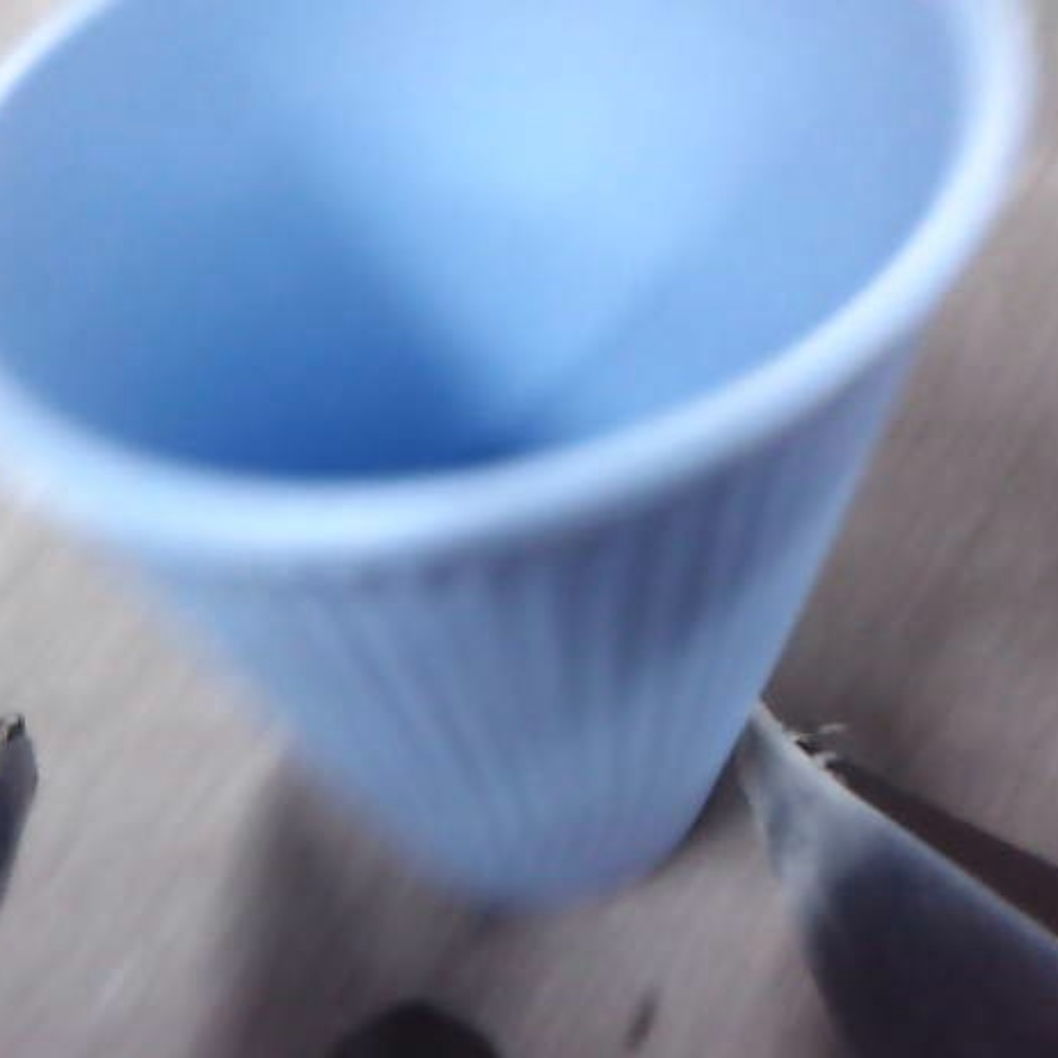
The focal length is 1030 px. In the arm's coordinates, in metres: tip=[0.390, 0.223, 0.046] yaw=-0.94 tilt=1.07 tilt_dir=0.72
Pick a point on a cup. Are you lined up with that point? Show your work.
Cup: pixel (515, 524)
Spot straight below the gripper: (423, 829)
Offset right in the picture: about 0.018 m
Offset up in the picture: about -0.029 m (as if seen from straight overhead; perspective puts the point's pixel above the landing spot)
Picture right, in the arm's axes = (cos(yaw), sin(yaw)) = (cos(-0.94), sin(-0.94)) = (0.590, -0.808)
Picture up, in the arm's axes = (-sin(yaw), cos(yaw)) = (0.808, 0.590)
Move = offset right * picture right + offset up * picture up = 0.018 * (0.590, -0.808) + (-0.029) * (0.808, 0.590) = (-0.013, -0.032) m
Goal = tip + move = (0.390, 0.223) + (-0.013, -0.032) = (0.377, 0.191) m
Length of the move = sqrt((-0.013)^2 + (-0.032)^2) = 0.035 m
Lined up (within 0.02 m)? 0.035 >= 0.02, so no
